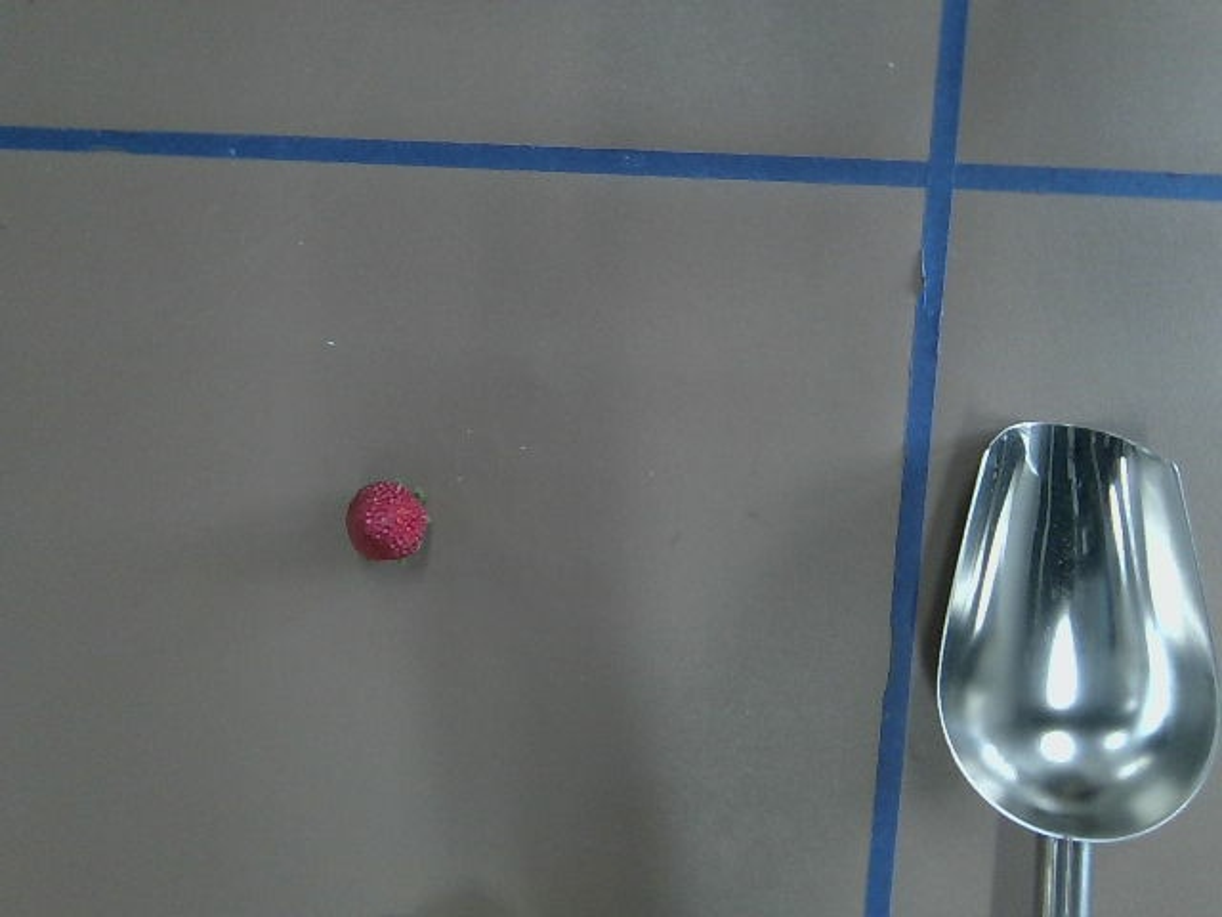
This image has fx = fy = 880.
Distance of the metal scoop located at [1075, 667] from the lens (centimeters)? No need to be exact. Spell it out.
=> thirty-four centimetres
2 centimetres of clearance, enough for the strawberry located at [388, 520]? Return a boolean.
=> false
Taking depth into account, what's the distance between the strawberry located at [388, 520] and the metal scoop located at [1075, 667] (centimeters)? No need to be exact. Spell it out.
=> twenty-seven centimetres
